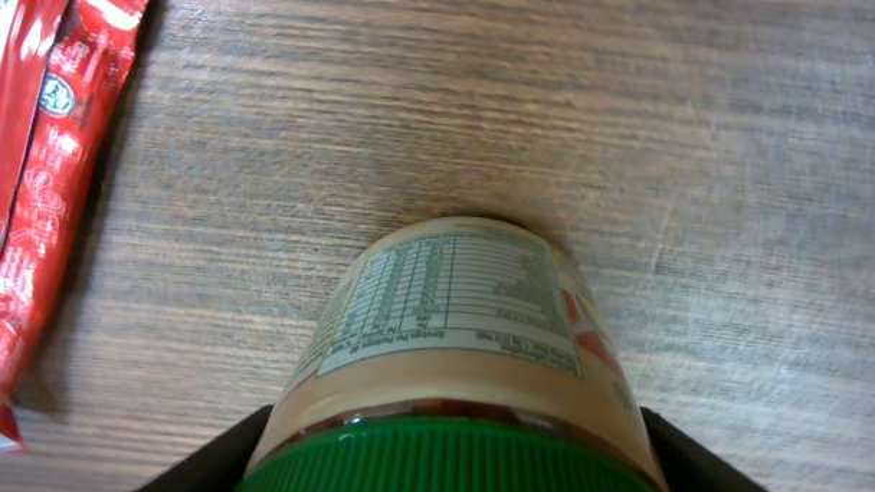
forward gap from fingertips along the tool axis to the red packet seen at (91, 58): 2.7 cm
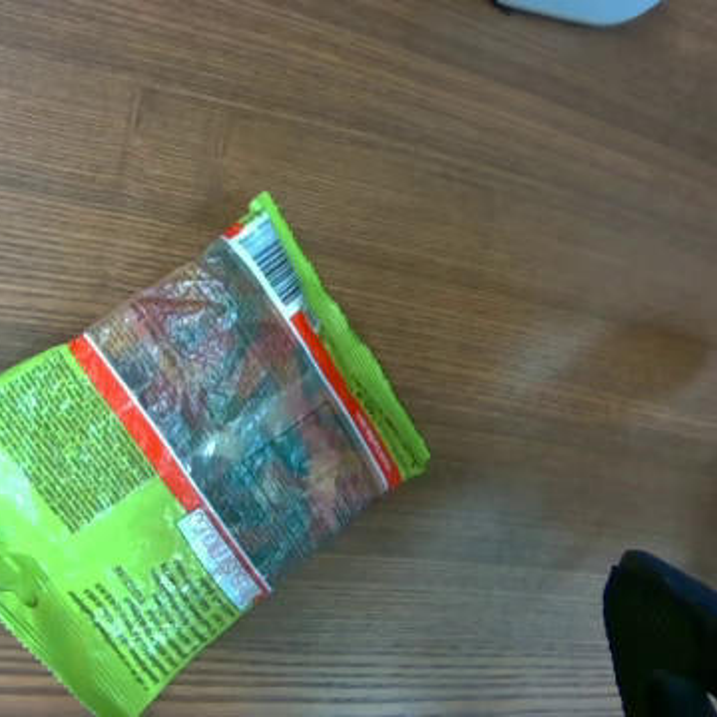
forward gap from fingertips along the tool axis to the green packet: 13.4 cm
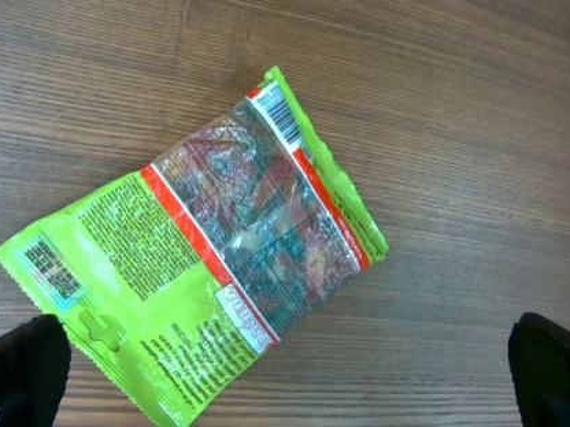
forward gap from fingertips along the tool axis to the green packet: 13.1 cm
